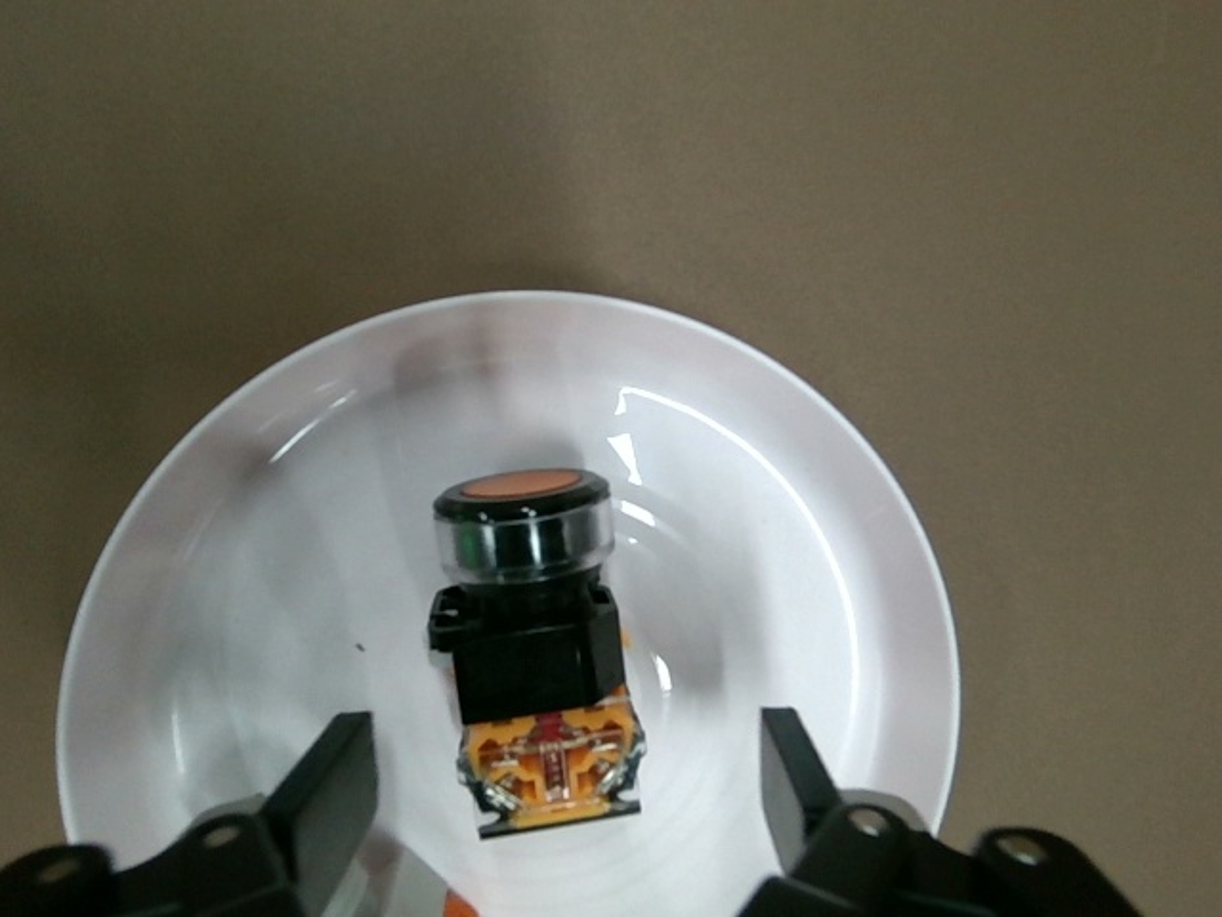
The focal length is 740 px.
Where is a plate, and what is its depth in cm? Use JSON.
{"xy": [270, 574], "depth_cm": 15.7}
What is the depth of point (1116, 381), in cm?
18.0
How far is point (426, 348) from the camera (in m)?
0.148
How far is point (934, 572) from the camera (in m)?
0.157
